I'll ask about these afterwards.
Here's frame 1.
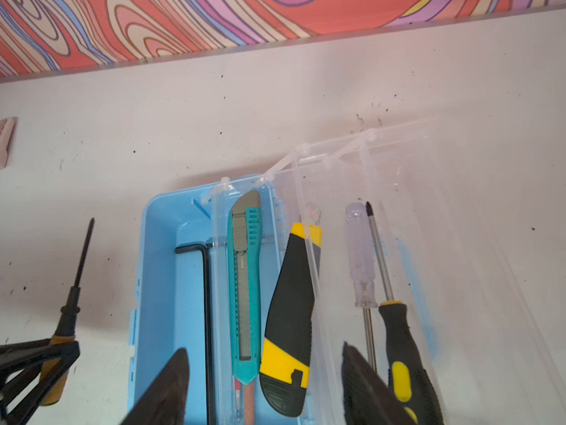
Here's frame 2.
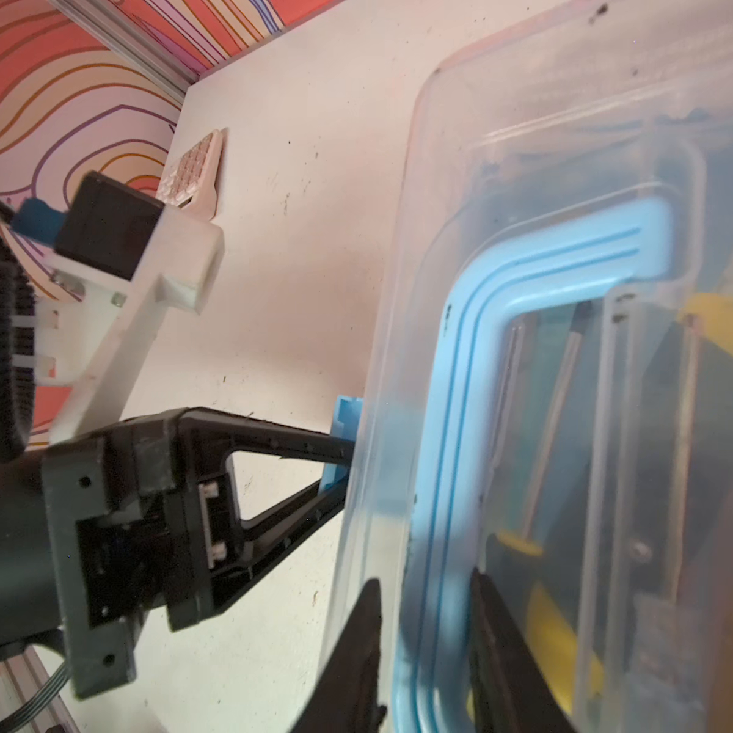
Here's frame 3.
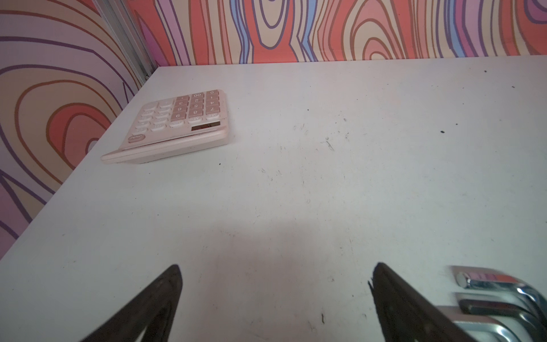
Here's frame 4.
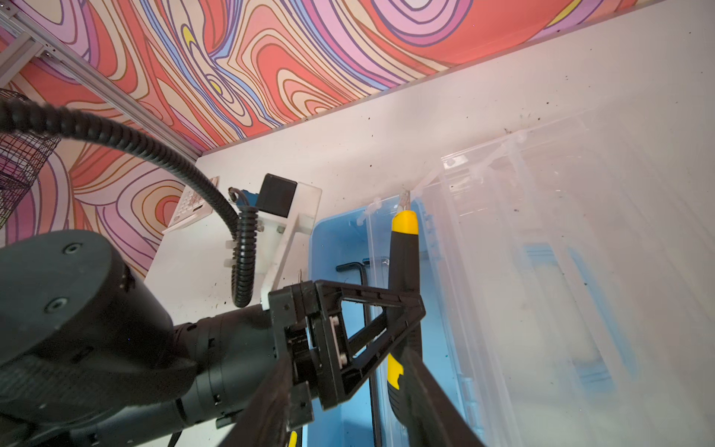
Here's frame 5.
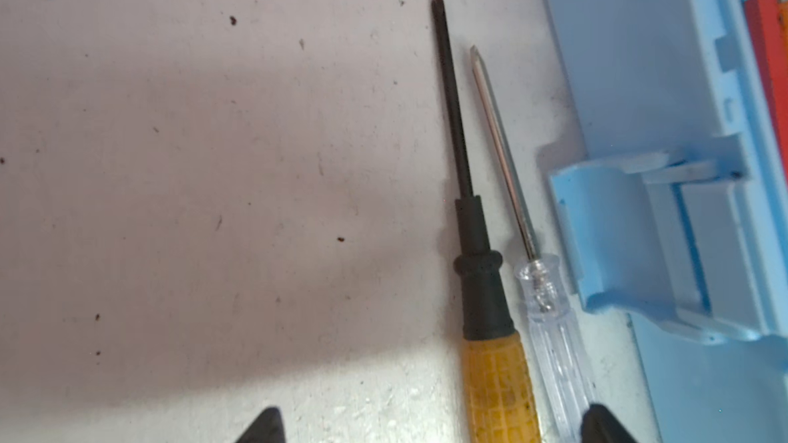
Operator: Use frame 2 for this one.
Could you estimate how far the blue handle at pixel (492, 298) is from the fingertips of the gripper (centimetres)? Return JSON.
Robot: {"result_cm": 6.9}
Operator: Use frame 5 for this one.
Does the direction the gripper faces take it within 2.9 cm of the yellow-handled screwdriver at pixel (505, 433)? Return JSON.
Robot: {"result": false}
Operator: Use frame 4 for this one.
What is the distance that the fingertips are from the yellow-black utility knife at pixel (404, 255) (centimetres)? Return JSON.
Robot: {"result_cm": 12.0}
